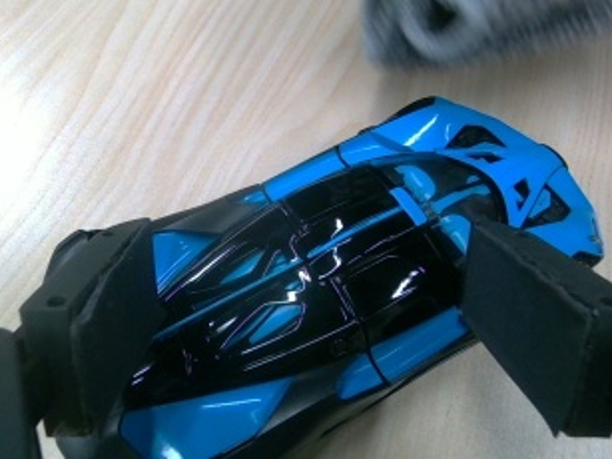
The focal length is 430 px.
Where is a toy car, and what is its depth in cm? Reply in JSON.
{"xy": [309, 272], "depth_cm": 9.1}
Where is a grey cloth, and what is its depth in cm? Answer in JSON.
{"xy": [439, 22], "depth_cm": 13.9}
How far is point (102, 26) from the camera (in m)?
0.200
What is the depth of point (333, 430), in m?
0.110
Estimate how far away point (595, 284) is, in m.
0.065
